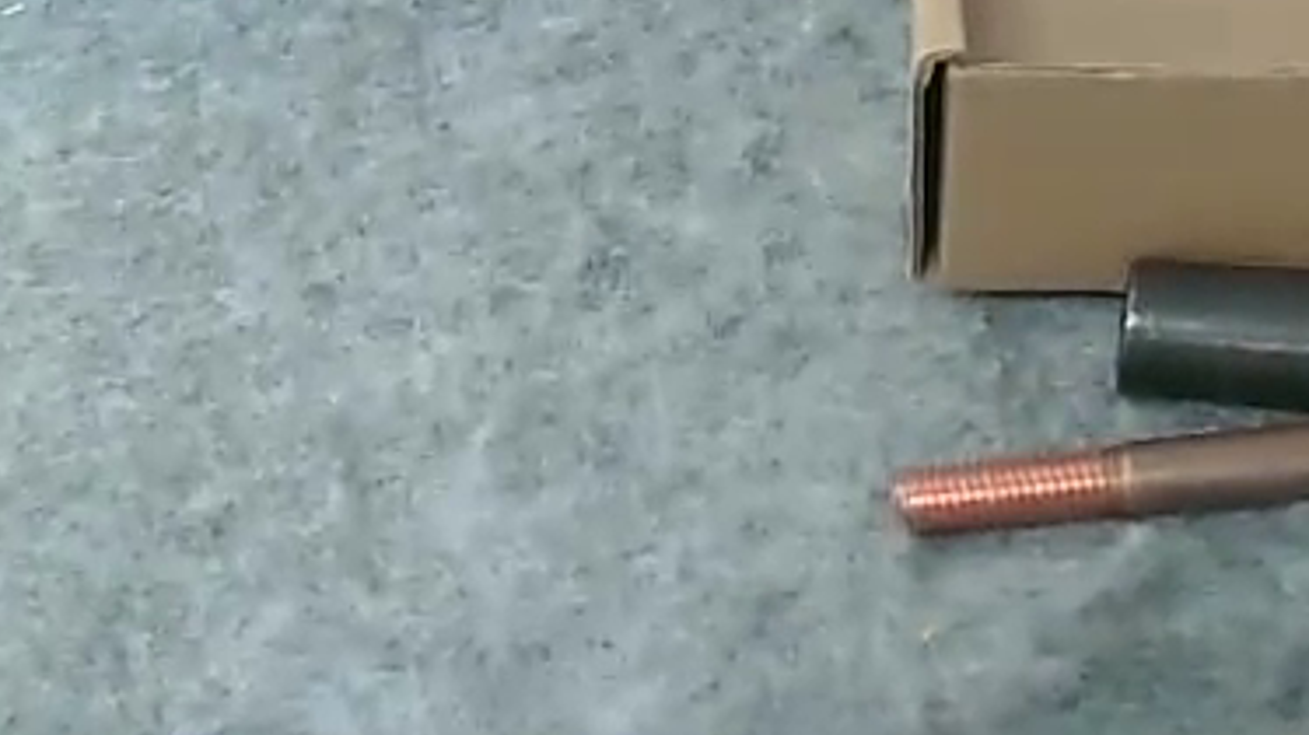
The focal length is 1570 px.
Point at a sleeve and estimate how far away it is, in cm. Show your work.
Pixel: (1265, 337)
Edge pixels: (1265, 408), (1273, 269)
Span in pixels = sqrt((1273 - 1265)**2 + (408 - 269)**2) = 139 px
Actual span ~ 1.8 cm
Distance = focal length * actual span / span in pixels = 1570 * 1.8 / 139 = 20.3 cm
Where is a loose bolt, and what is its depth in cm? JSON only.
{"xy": [1198, 467], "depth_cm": 20.1}
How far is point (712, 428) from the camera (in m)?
0.22
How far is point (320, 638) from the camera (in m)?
0.21
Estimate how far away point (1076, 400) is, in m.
0.21
